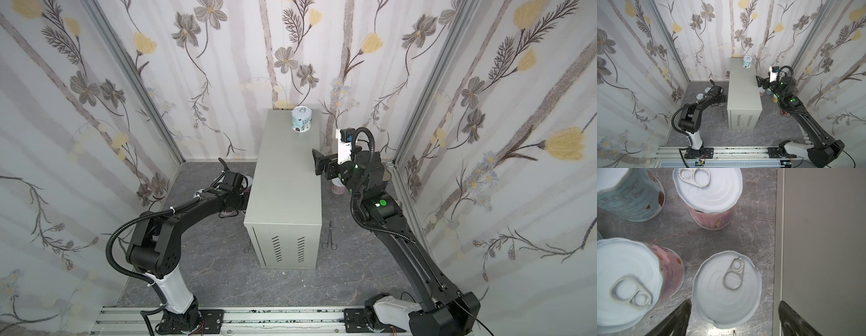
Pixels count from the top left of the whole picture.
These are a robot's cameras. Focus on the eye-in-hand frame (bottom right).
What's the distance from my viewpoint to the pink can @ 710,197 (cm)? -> The depth is 10.4 cm.
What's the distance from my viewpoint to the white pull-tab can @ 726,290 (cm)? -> The depth is 10.0 cm.
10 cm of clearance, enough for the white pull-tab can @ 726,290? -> Yes
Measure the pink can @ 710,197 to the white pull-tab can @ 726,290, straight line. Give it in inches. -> 3.8 in
